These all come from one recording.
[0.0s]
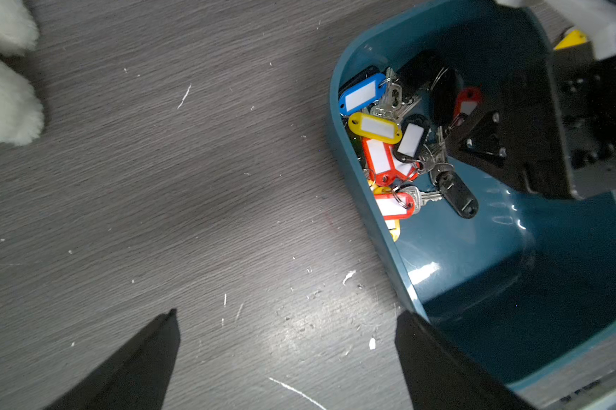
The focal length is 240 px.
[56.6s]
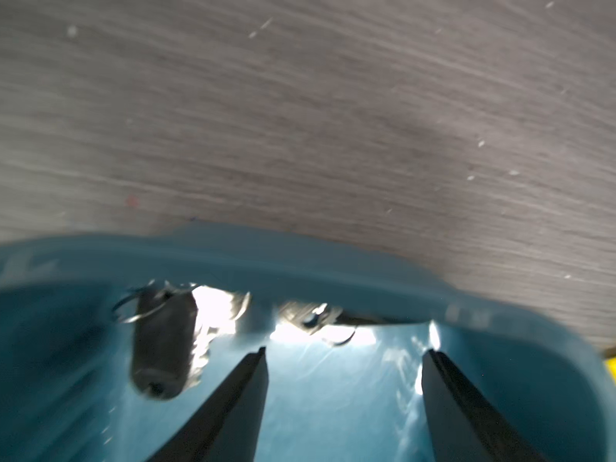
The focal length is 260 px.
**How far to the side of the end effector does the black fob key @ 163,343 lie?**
left: 63 mm

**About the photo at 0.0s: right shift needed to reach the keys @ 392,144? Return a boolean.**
true

